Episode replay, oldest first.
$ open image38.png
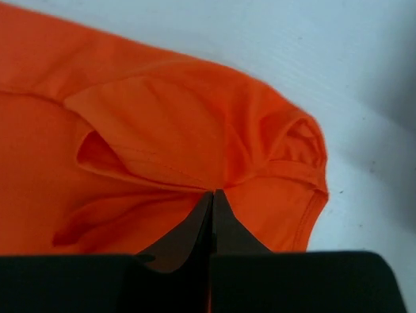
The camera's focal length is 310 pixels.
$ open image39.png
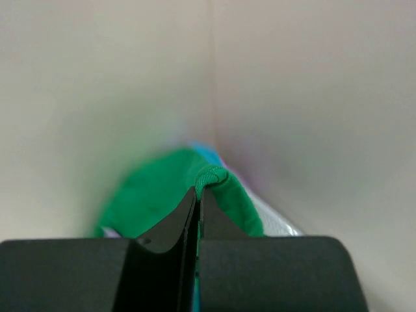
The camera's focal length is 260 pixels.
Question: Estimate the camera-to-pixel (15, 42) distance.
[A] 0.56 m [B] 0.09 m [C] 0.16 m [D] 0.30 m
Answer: [D] 0.30 m

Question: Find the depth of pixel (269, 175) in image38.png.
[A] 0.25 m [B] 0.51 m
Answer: [A] 0.25 m

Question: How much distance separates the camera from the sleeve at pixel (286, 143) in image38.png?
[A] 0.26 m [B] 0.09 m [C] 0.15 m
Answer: [A] 0.26 m

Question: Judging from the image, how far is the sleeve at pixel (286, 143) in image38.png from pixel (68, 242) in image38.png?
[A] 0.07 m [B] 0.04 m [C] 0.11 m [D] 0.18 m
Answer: [D] 0.18 m

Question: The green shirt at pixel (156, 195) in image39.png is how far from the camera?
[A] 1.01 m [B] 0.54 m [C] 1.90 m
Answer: [B] 0.54 m

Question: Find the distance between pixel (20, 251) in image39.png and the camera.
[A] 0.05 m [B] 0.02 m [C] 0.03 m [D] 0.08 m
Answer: [C] 0.03 m

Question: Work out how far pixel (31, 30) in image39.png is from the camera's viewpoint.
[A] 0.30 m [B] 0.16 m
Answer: [A] 0.30 m

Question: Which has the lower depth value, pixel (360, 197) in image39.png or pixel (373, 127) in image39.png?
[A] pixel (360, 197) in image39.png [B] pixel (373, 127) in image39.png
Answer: [B] pixel (373, 127) in image39.png

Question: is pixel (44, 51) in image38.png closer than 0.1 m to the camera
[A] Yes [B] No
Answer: [B] No

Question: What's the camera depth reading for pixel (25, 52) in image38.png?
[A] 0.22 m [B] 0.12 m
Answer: [A] 0.22 m

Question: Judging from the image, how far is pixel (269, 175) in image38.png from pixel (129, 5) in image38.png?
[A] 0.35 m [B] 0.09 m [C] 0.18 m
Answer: [C] 0.18 m

